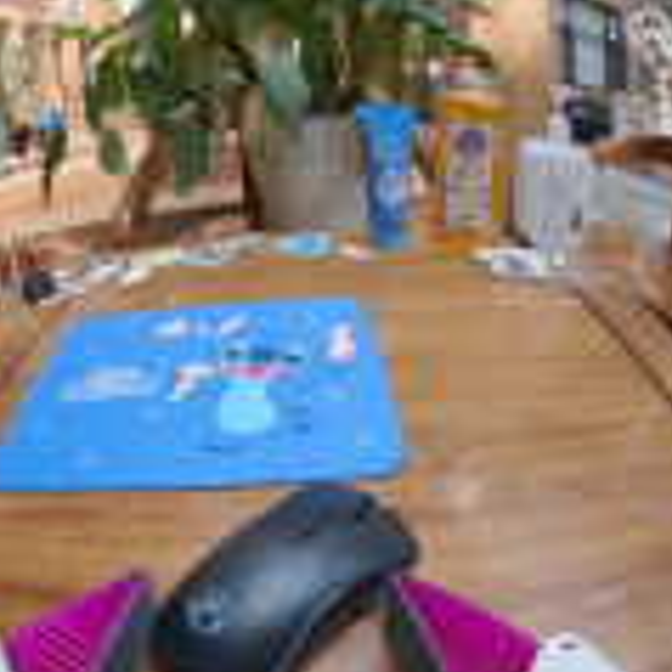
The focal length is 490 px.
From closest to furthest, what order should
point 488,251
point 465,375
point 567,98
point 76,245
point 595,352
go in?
1. point 465,375
2. point 595,352
3. point 488,251
4. point 76,245
5. point 567,98

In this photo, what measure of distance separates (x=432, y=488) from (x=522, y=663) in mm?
158

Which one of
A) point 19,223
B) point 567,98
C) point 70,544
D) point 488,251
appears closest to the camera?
point 70,544

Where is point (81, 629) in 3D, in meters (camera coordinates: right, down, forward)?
(-0.064, 0.075, 0.099)

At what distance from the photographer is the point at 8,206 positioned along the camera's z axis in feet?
5.960

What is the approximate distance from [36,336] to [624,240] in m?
1.367

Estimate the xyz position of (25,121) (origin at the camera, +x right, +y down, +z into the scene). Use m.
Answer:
(-3.732, -2.883, 4.890)

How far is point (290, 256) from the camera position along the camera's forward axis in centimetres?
52.0

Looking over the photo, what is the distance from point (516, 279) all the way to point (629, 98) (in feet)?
19.677

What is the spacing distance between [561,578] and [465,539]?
5.4cm

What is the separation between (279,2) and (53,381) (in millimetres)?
877

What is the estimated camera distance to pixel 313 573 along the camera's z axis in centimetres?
16.3

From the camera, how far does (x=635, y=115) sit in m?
4.470

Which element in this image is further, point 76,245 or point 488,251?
point 76,245

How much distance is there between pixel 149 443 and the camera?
0.888ft

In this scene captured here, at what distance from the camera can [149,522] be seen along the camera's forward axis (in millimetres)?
224

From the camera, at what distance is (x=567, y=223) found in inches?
20.84

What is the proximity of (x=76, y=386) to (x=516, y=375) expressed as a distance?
31.6cm

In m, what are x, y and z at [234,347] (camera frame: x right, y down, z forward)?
(-0.075, 0.008, 0.362)

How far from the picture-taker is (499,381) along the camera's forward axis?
0.331 metres

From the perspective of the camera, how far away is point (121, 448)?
266 mm

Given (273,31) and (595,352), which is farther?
(273,31)
